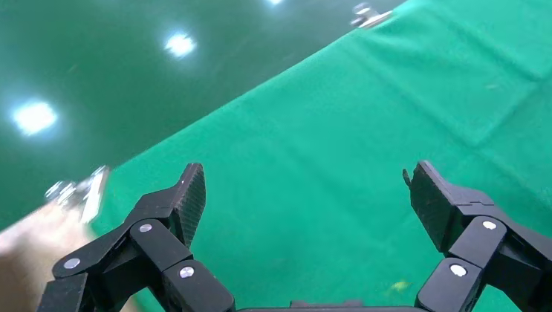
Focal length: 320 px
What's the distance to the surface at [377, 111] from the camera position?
55.7 cm
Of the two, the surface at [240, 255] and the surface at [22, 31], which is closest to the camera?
the surface at [240, 255]
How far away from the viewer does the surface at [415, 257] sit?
45.4 cm
